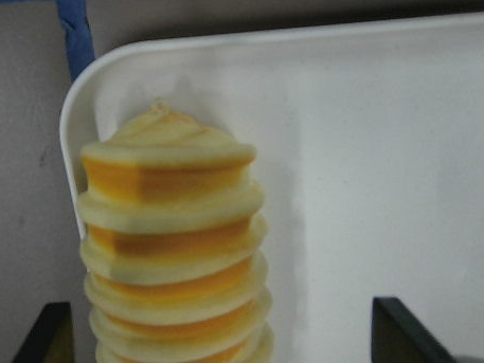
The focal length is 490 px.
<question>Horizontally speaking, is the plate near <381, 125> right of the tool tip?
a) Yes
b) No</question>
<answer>a)</answer>
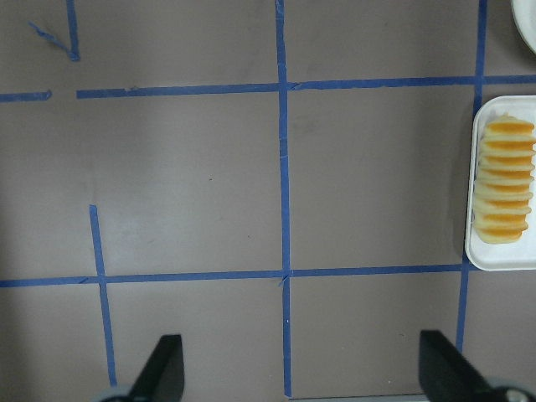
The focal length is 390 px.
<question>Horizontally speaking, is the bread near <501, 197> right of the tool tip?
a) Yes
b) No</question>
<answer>a)</answer>
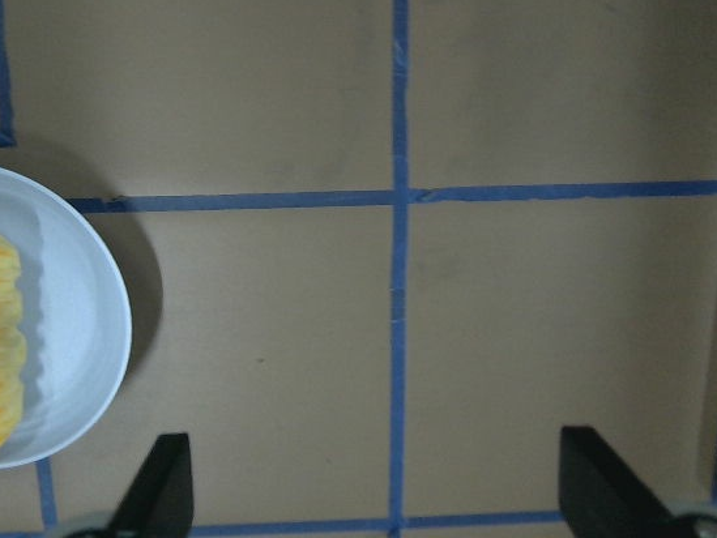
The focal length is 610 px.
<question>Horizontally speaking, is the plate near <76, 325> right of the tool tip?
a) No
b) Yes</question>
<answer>a)</answer>
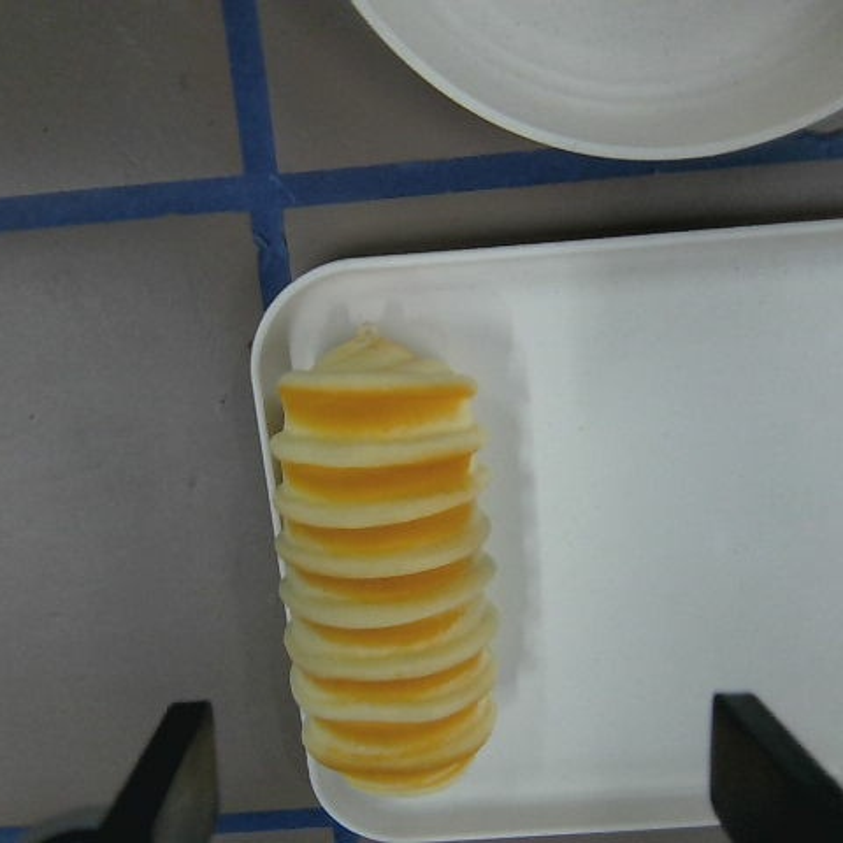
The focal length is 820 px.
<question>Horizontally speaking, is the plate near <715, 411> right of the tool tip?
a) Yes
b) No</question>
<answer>a)</answer>
